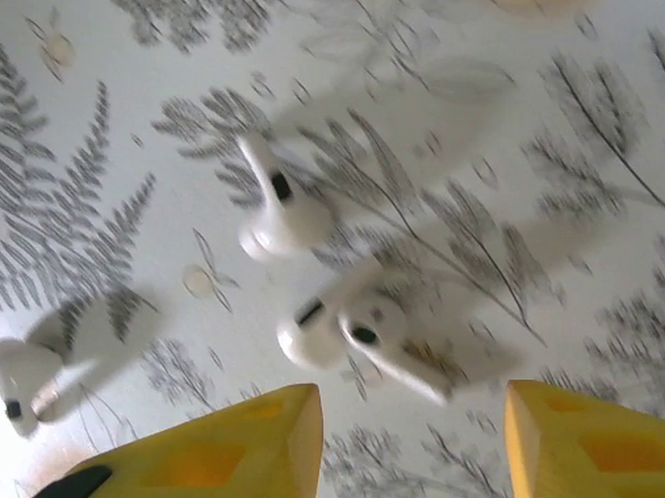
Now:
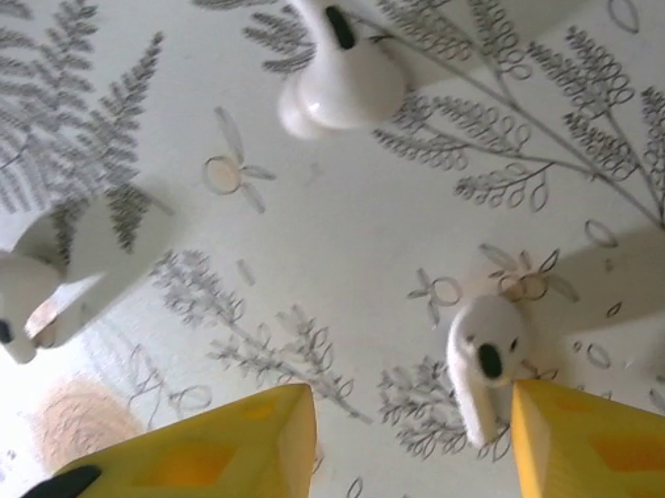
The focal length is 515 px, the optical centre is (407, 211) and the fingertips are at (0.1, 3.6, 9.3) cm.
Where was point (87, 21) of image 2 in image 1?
[99, 165]
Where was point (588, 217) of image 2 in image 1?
[470, 316]
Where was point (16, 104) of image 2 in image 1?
[37, 223]
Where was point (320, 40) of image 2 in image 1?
[266, 192]
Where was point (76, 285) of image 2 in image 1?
[75, 369]
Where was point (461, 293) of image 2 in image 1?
[381, 374]
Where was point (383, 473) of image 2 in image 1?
out of view
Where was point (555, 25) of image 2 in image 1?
[439, 179]
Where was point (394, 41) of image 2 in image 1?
[325, 186]
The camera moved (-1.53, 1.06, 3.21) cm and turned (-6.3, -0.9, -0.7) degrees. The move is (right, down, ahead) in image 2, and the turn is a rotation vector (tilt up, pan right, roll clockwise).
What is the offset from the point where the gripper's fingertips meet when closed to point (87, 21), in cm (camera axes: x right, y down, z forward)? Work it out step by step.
Match in image 1: (99, 165)
Lens distortion: small
Without the rotation = (99, 165) rotated by (6.3, 0.9, 0.7) degrees = (106, 104)
Parallax in y = 104 - 21 = 83 px
Pixels from centre = 104 - 211 = -107 px
Depth = (focal length * move down - pixels from centre * move ahead) / parallax = (515 * 1.06 - (-107) * 3.21) / 83 = (545.9 - (-343.47)) / 83 = 889.37 / 83 = 10.7 cm
Right of the camera = (x - centre x) * depth / focal length = (87 - 407) * 10.7 / 515 = -6.6 cm
Down from the camera = (y - centre y) * depth / focal length = (21 - 211) * 10.7 / 515 = -3.9 cm
From the fingertips = (right, down, depth) - fingertips = (-6.6, -3.9, 10.7) - (0.1, 3.6, 9.3) = (-6.7, -7.5, 1.4) cm
Between the fingers? no
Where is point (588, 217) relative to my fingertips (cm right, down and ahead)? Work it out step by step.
Match in image 1: (470, 316)
Lens distortion: small
Without the rotation = (470, 316) rotated by (6.3, 0.9, 0.7) degrees = (476, 259)
Parallax in x = 476 - 588 = -112 px
Pixels from centre = 476 - 407 = 69 px
Depth = (focal length * move right - pixels from centre * move ahead) / parallax = (515 * (-1.53) - 69 * 3.21) / (-112) = (-787.95 - 221.49) / (-112) = -1009.44 / (-112) = 9.0 cm
Right of the camera = (x - centre x) * depth / focal length = (588 - 407) * 9.0 / 515 = 3.2 cm
Down from the camera = (y - centre y) * depth / focal length = (217 - 211) * 9.0 / 515 = 0.1 cm
From the fingertips = (right, down, depth) - fingertips = (3.2, 0.1, 9.0) - (0.1, 3.6, 9.3) = (3.1, -3.5, -0.3) cm
Between the fingers? no
